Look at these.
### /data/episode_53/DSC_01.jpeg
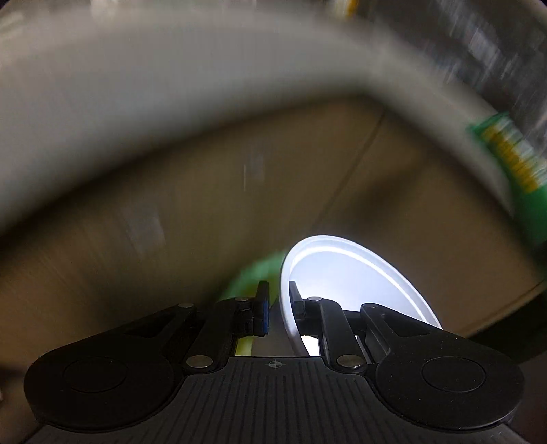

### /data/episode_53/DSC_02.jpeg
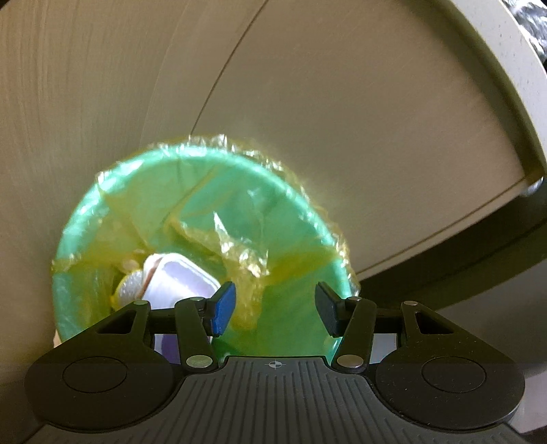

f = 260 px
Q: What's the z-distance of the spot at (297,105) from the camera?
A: about 255 mm
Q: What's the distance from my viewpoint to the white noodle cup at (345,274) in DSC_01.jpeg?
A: about 193 mm
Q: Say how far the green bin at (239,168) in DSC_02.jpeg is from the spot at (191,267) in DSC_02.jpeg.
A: about 159 mm
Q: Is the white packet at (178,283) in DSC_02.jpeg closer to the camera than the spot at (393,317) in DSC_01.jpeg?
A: no
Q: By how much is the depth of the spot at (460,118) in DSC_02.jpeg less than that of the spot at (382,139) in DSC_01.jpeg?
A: 86 mm
